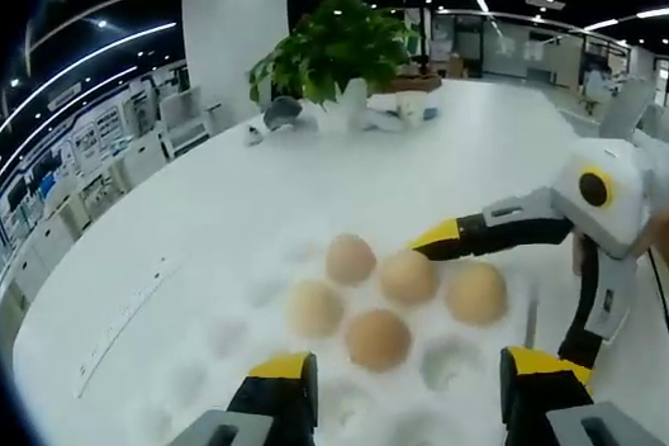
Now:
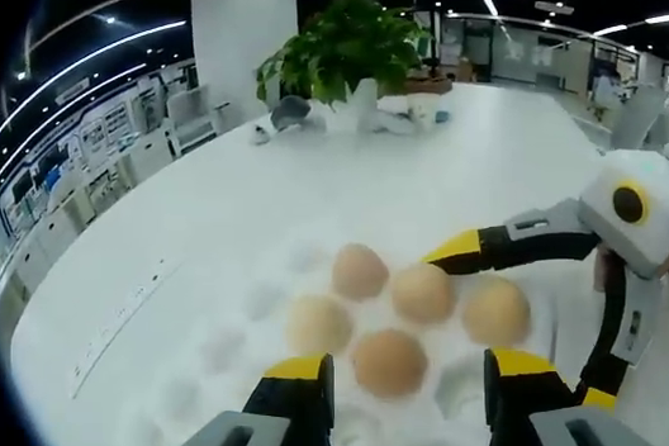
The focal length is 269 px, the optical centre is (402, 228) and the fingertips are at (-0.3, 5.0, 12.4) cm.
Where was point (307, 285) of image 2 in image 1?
[304, 273]
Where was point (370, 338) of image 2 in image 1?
[361, 319]
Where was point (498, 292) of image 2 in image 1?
[478, 275]
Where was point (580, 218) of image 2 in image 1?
[553, 205]
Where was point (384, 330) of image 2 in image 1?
[374, 310]
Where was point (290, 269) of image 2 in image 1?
[286, 260]
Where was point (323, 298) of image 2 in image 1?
[319, 284]
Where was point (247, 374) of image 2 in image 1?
[250, 357]
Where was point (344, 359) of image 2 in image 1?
[337, 339]
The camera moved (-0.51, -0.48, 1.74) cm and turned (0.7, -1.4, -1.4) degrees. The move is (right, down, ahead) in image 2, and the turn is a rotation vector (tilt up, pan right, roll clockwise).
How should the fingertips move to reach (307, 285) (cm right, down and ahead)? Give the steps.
Match in image 1: (304, 273)
Lens distortion: too large to triangulate
Depth ≈ 19.1 cm
Right of the camera ≈ -7.2 cm
Down from the camera ≈ 4.3 cm
From the fingertips = (right, down, depth) - fingertips = (-7.2, 4.3, 19.1) - (-0.3, 5.0, 12.4) = (-6.9, -0.7, 6.7) cm
If I closed now, would that point be between the fingertips? no
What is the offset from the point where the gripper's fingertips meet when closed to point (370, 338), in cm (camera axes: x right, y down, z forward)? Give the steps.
Match in image 1: (361, 319)
Lens distortion: too large to triangulate
Depth ≈ 13.8 cm
Right of the camera ≈ -1.8 cm
Down from the camera ≈ 6.0 cm
From the fingertips = (right, down, depth) - fingertips = (-1.8, 6.0, 13.8) - (-0.3, 5.0, 12.4) = (-1.5, 1.0, 1.4) cm
If I closed now, would that point be between the fingertips? maybe
